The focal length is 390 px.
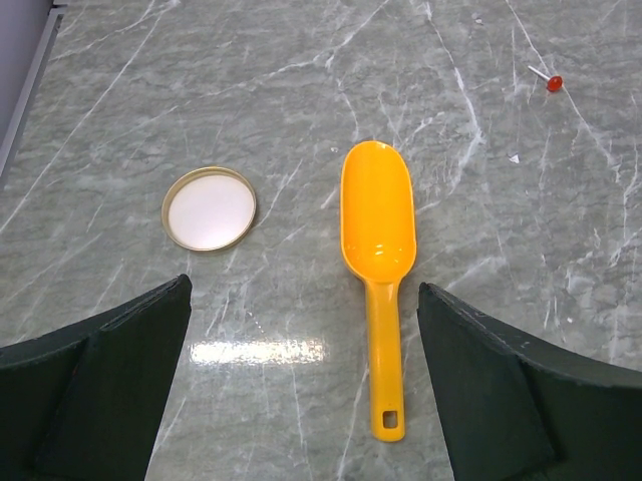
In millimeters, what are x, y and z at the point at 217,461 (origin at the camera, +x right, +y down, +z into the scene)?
(-75, 160, 285)

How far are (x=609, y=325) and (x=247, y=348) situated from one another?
296mm

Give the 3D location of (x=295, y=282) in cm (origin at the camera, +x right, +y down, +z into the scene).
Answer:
(-2.1, 3.3, 33.7)

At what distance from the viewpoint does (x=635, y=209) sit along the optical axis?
359 millimetres

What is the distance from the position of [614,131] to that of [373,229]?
0.926 ft

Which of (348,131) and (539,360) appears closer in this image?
(539,360)

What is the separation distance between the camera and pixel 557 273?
0.336m

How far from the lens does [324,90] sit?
16.53 inches

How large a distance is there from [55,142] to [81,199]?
81mm

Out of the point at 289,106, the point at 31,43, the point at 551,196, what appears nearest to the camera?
the point at 551,196

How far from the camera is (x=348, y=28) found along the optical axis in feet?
1.497

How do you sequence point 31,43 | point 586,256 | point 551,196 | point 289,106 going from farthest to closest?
1. point 31,43
2. point 289,106
3. point 551,196
4. point 586,256

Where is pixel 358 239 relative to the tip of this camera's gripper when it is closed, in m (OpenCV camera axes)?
(0.037, -0.020, 0.169)

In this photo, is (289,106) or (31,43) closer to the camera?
(289,106)

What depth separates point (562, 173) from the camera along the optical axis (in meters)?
0.375

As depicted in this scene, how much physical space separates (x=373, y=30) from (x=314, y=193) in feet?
0.752

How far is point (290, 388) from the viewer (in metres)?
0.304

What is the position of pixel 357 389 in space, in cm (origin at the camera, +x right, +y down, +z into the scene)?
(2.9, 11.3, 30.2)

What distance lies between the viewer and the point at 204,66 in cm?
43.7

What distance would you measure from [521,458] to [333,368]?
0.795 feet

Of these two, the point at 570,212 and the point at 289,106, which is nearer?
the point at 570,212

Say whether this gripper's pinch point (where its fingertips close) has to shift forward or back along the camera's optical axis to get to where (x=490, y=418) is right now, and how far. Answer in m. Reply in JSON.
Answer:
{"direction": "back", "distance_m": 0.062}

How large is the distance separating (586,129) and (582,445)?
1.418ft

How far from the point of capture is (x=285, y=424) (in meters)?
0.294

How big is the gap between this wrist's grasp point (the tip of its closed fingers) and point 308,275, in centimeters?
19.0

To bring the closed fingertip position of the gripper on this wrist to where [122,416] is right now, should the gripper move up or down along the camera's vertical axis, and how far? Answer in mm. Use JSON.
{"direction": "down", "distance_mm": 26}

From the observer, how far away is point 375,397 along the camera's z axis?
27.8 cm
